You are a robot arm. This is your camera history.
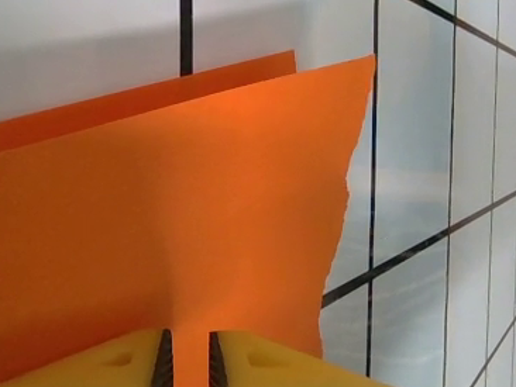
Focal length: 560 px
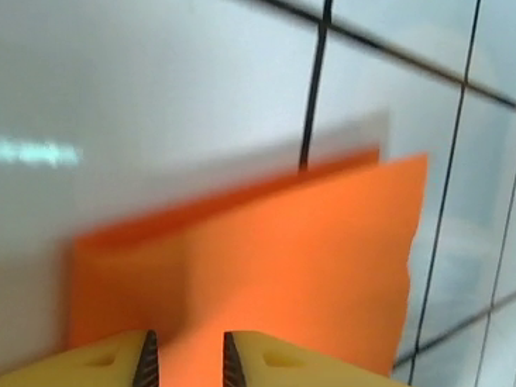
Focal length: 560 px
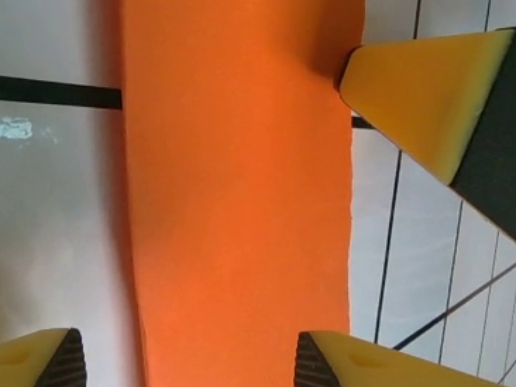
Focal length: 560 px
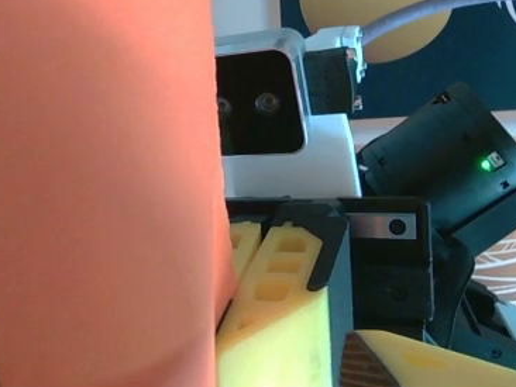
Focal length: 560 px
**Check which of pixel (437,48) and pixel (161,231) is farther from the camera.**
Pixel (437,48).

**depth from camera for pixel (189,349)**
7.5 cm.

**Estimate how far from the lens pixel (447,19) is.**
70.1 cm.

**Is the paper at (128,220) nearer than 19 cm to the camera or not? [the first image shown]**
Yes.

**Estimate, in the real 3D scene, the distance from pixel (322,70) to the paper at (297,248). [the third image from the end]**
4.1 cm.

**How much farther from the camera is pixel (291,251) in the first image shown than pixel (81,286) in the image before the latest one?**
3.1 cm.

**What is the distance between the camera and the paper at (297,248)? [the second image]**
13.0 cm.

